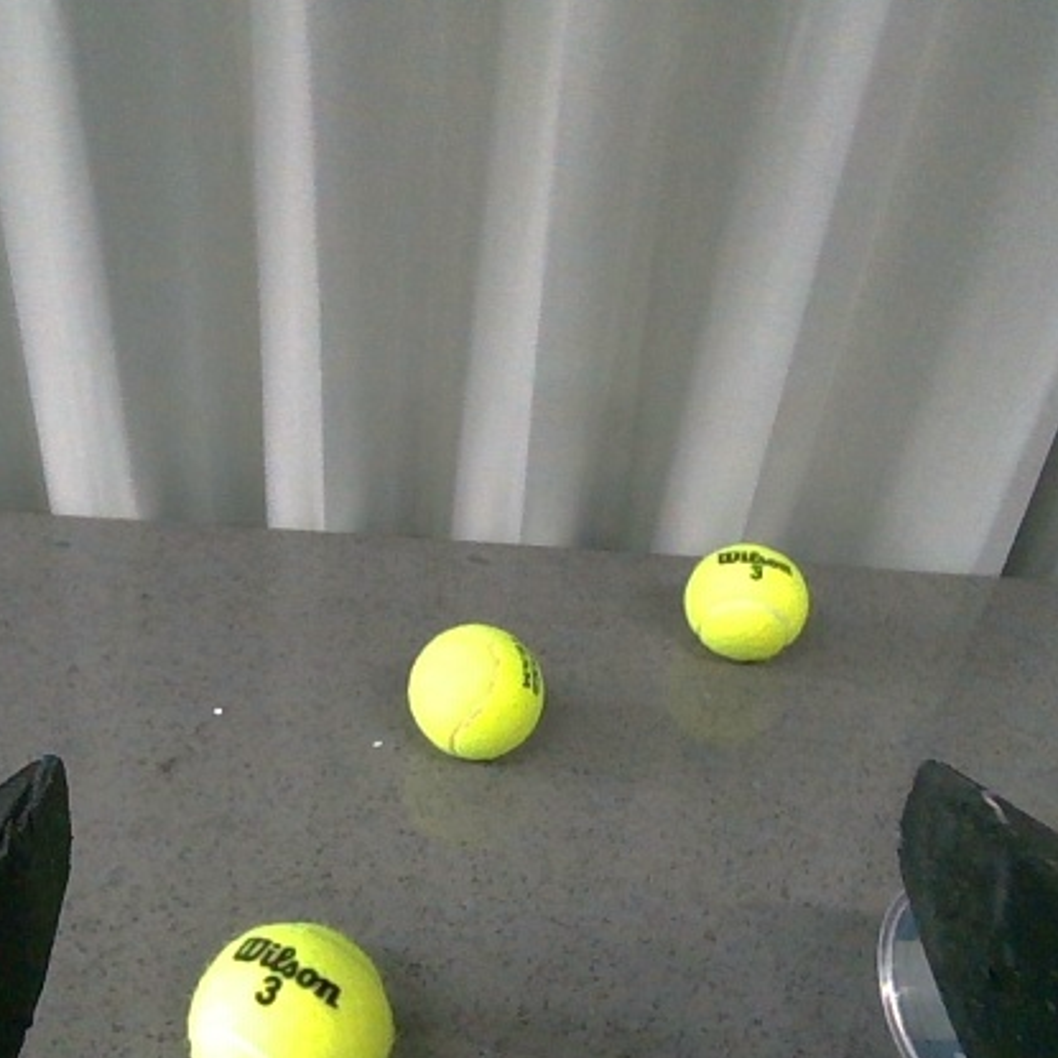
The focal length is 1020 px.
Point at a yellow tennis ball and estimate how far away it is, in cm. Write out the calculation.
Pixel: (291, 1031)
Edges: (189, 1032), (393, 1032)
Size in pixels = 393 - 189 = 204 px
Real size ≈ 6.7 cm
Depth = focal length × real size / size in pixels = 1020 × 6.7 / 204 = 33.5 cm
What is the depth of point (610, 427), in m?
0.686
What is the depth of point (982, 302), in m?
0.620
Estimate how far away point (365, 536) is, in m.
0.713
